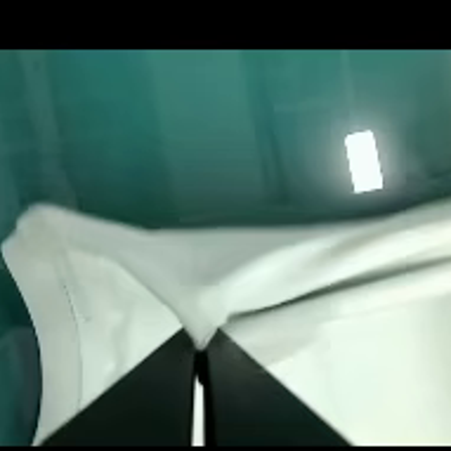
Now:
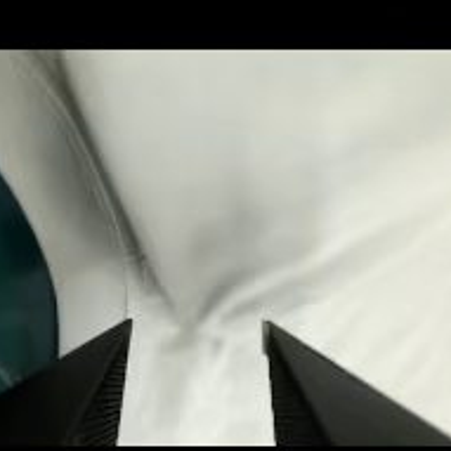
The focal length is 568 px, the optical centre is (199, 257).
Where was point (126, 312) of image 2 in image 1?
[83, 354]
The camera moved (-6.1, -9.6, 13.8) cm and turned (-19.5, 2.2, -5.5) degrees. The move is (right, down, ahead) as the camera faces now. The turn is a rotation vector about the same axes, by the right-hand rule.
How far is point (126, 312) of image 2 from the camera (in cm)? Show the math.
Same point in image 1: (83, 354)
Lens distortion: small
Corrected for the turn = (83, 354) rotated by (19.5, -2.2, 5.5) degrees = (60, 146)
Disparity in y = 146 - 312 = -166 px
Pixels from centre = 146 - 257 = -111 px
Depth = (focal length * move down - pixels from centre * move ahead) / disparity = (568 * (-9.6) - (-111) * 13.8) / (-166) = (-5452.8 - (-1531.8)) / (-166) = -3921 / (-166) = 23.6 cm
